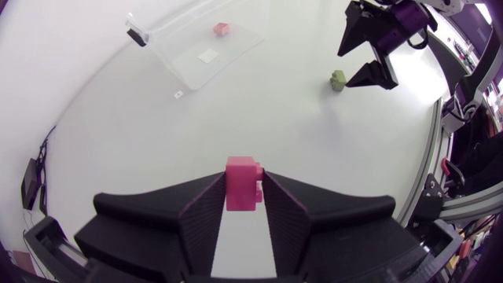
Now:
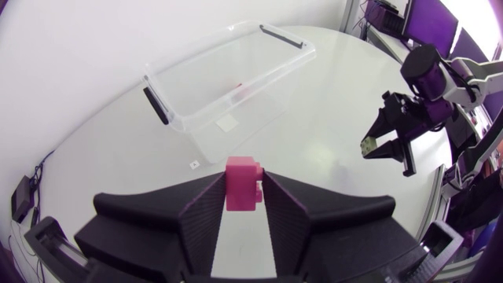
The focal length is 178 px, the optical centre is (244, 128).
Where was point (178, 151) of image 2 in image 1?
[164, 86]
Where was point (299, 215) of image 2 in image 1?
on the gripper
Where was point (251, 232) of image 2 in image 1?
[233, 148]
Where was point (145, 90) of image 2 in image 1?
[128, 30]
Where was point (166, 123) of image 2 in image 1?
[143, 45]
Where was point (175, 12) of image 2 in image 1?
out of view
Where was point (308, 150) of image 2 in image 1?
[288, 70]
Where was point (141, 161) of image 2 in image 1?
[132, 103]
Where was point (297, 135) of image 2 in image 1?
[276, 58]
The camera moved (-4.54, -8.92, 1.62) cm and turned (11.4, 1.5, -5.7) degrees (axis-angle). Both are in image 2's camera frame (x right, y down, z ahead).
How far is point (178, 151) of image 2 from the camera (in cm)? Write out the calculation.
In image 1: (164, 86)
Lens distortion: too large to triangulate
Depth by eye ≈ 37.0 cm
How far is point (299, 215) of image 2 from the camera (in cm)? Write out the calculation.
In image 1: it moves with the camera, so can't triangulate
Depth by eye ≈ 4.8 cm
